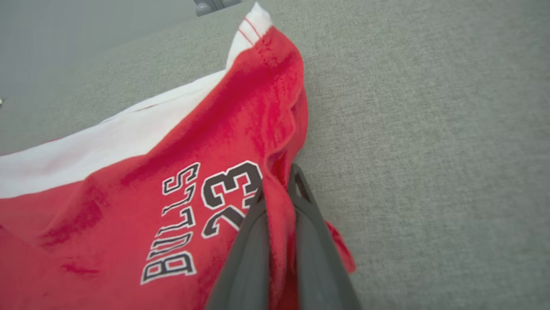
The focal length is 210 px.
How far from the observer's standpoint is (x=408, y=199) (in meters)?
0.102

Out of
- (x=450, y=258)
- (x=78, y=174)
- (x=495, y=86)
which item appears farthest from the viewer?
(x=78, y=174)

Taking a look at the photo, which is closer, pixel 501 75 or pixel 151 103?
pixel 501 75

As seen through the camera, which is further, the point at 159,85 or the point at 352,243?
the point at 159,85

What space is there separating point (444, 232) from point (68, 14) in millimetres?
762

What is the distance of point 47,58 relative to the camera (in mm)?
564

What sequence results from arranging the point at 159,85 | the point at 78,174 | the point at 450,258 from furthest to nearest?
1. the point at 159,85
2. the point at 78,174
3. the point at 450,258

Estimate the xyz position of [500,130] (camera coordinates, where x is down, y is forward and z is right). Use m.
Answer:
(-0.012, 0.103, 0.114)

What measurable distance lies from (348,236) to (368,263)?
0.014m

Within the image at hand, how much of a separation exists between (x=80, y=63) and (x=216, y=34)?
0.193m

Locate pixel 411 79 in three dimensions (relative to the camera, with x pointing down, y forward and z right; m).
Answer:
(-0.045, 0.126, 0.082)

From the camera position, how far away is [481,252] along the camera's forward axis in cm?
8.7

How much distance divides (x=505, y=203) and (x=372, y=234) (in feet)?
0.199

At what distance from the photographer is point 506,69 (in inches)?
4.51

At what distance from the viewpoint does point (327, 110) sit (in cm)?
13.1

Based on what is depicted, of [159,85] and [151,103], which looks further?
[159,85]

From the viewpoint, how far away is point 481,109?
4.32 inches

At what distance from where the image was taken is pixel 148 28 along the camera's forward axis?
511 millimetres

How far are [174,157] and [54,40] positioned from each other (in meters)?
0.715

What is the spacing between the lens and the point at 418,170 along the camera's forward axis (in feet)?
0.346

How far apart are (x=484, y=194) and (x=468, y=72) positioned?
0.072m

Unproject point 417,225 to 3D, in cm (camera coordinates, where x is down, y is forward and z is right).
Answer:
(3.3, 9.7, 6.5)

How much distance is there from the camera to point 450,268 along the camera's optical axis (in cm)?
8.8
